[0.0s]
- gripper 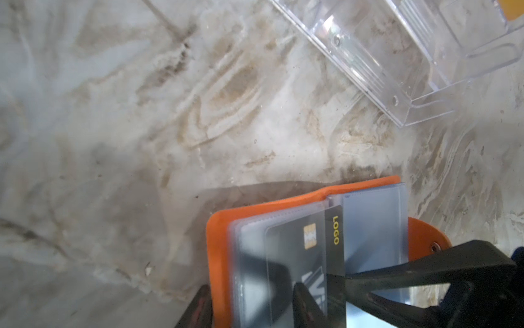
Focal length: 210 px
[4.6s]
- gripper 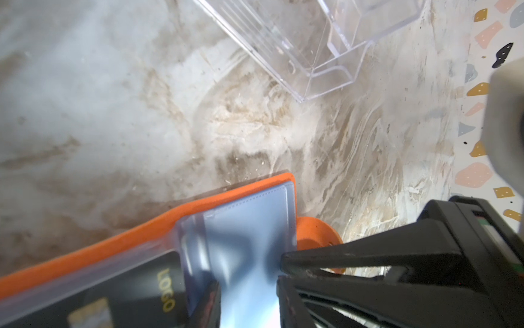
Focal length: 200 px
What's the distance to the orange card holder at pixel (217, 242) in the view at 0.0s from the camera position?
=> It's about 9.3 cm away.
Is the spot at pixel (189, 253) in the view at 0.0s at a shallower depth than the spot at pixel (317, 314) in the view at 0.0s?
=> No
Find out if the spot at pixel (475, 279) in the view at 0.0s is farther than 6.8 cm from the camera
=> Yes
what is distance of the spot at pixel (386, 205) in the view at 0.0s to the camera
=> Close to 14.3 cm.
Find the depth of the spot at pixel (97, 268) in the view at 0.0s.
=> 7.7 cm or so.
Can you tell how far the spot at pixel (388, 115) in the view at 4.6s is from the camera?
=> It's roughly 21.9 cm from the lens.
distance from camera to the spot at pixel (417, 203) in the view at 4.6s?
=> 32.0 cm, roughly.
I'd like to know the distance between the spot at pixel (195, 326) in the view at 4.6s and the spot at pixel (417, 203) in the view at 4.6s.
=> roughly 36.3 cm
